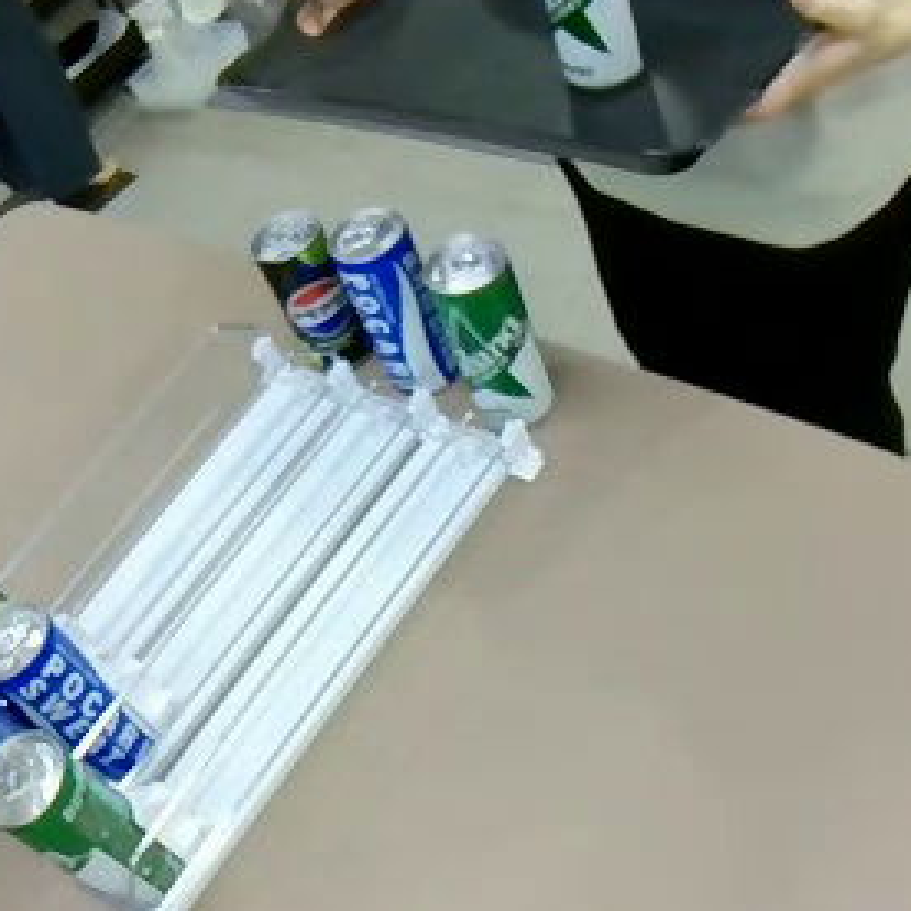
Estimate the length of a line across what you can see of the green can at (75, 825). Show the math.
True size ~ 4.6 cm
Edges: (50, 854), (110, 787)
Size in pixels = sqrt((110 - 50)**2 + (854 - 787)**2) = 90 px
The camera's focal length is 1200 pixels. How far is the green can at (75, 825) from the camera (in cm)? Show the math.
Depth = focal length * true size / size in pixels = 1200 * 4.6 / 90 = 61.3 cm
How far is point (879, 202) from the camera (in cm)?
84.4
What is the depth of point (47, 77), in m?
2.443
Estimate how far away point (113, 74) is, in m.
2.962
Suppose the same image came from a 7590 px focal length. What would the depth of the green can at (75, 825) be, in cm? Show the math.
Depth = focal length * true size / size in pixels = 7590 * 4.6 / 90 = 387.9 cm
